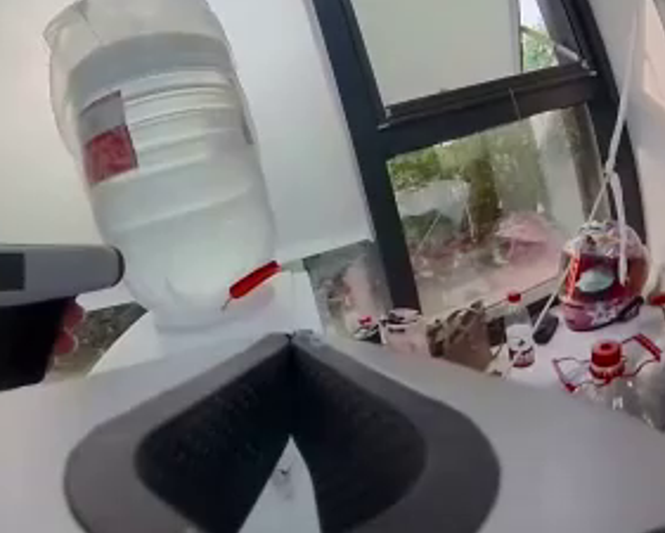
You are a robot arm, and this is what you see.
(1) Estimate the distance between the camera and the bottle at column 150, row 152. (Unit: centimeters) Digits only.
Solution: 36.2
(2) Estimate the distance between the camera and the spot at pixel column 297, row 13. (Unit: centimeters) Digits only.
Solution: 83.8
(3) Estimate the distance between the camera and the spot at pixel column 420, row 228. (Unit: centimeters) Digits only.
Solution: 120.6
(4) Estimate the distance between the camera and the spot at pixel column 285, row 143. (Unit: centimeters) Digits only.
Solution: 93.0
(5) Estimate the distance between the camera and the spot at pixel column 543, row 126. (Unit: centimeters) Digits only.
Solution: 117.2
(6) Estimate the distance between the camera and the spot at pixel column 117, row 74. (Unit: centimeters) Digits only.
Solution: 33.0
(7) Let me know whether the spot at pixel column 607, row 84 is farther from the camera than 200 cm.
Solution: no
